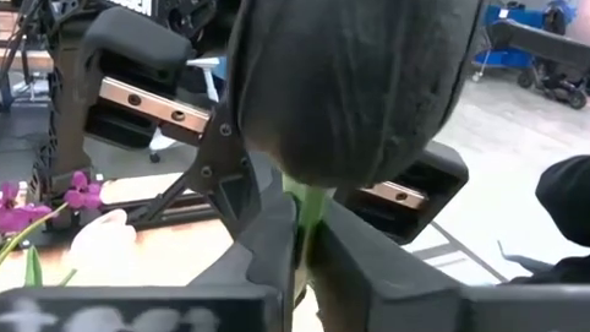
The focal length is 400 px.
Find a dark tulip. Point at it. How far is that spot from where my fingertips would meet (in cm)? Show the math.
Where the fingertips would meet: at (305, 210), depth ~ 11.0 cm
Dark tulip: at (365, 39), depth ~ 7.0 cm
Forward = object depth - fingertip depth = 7.0 - 11.0 = -4.0 cm
Right of the fingertips ~ 0.7 cm
Down from the fingertips ~ -3.7 cm
Total distance = sqrt(forward**2 + right**2 + down**2) = sqrt((-4.0)**2 + 0.7**2 + (-3.7)**2) = 5.5 cm
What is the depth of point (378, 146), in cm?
7.9
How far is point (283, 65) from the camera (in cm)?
7.5
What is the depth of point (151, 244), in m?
0.697
